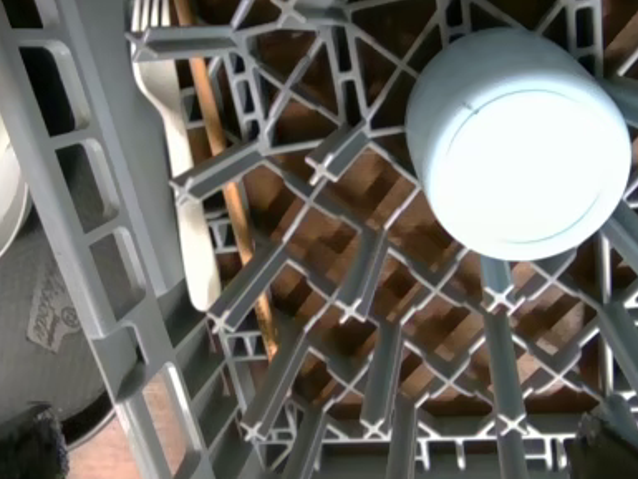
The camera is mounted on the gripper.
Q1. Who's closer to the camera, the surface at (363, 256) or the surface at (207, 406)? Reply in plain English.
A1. The surface at (363, 256) is nearer the lens.

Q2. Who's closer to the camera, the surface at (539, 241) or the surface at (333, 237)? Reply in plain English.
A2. The surface at (539, 241) is nearer the lens.

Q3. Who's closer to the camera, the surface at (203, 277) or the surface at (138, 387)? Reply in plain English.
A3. The surface at (138, 387) is nearer the lens.

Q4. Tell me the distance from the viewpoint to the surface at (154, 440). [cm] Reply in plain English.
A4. The depth is 24.6 centimetres.

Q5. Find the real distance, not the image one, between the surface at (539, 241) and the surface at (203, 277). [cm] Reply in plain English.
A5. I get 17.3 centimetres.

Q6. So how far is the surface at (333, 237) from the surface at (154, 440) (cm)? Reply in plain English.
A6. roughly 13.2 centimetres

